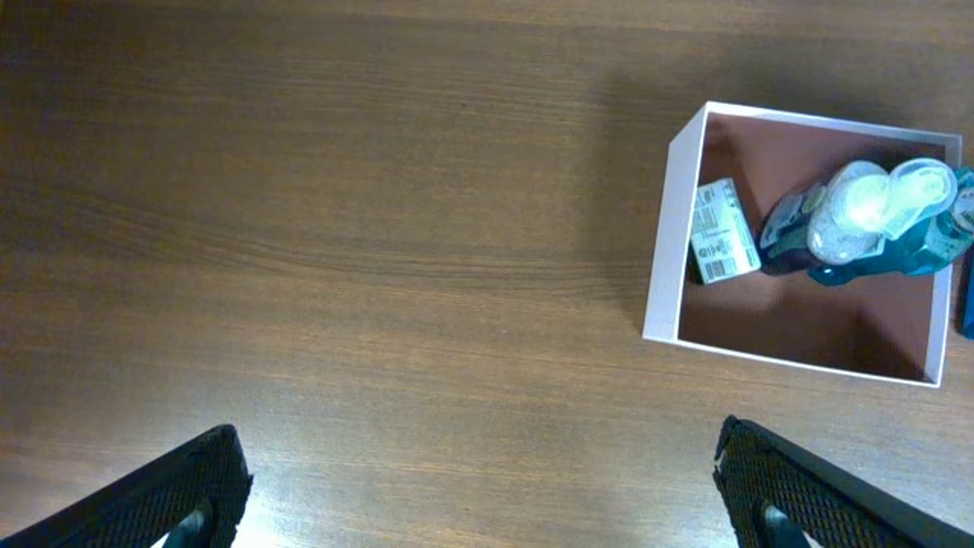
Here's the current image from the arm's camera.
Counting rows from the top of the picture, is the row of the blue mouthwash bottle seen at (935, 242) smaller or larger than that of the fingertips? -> smaller
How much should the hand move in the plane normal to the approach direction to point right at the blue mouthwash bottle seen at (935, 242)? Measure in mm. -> right by 292, down by 50
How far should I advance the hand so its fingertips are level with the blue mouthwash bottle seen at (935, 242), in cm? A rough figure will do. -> 23
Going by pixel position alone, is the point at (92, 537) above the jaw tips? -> no
